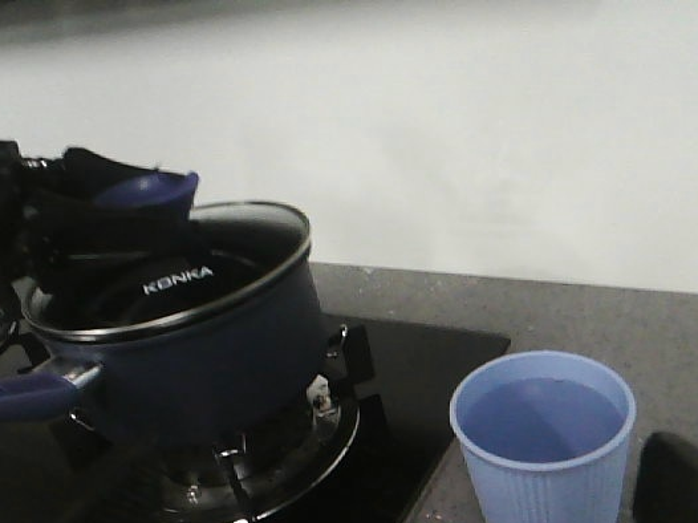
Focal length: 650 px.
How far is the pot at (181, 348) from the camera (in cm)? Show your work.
Real size ≈ 15.7 cm
Edges: (37, 336), (321, 315)
Apparent size = √((321 − 37)² + (336 − 315)²) = 285 px
Distance from the camera = focal length × real size ÷ apparent size = 650 × 15.7 ÷ 285 = 35.8 cm
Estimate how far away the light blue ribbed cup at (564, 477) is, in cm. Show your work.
Real size ≈ 7.0 cm
Edges: (464, 460), (621, 487)
Apparent size = √((621 − 464)² + (487 − 460)²) = 159 px
Distance from the camera = focal length × real size ÷ apparent size = 650 × 7.0 ÷ 159 = 28.6 cm
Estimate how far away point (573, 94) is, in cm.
51.7
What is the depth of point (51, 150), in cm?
83.0
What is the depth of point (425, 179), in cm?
60.9
